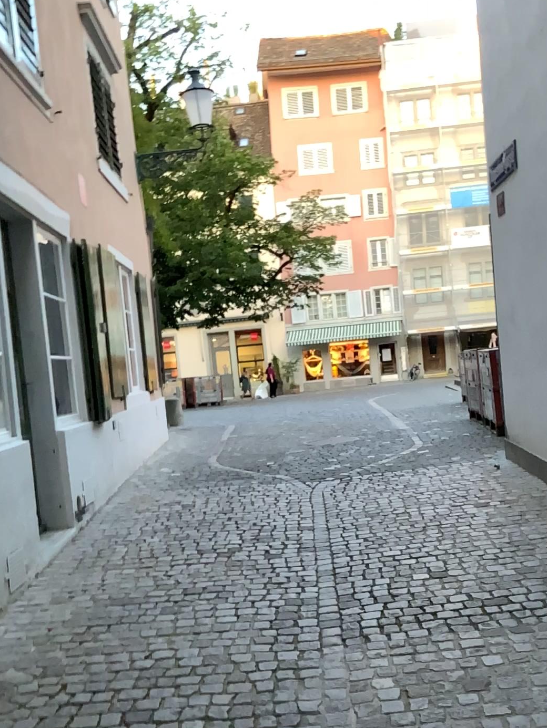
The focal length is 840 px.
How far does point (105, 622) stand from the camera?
3994 mm

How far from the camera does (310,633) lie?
3635 millimetres

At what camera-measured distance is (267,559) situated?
4936 millimetres

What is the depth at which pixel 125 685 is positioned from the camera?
3.26 meters

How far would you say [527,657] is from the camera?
3124 millimetres

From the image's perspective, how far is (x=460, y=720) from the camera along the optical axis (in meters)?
2.70

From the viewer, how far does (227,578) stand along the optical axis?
4587mm
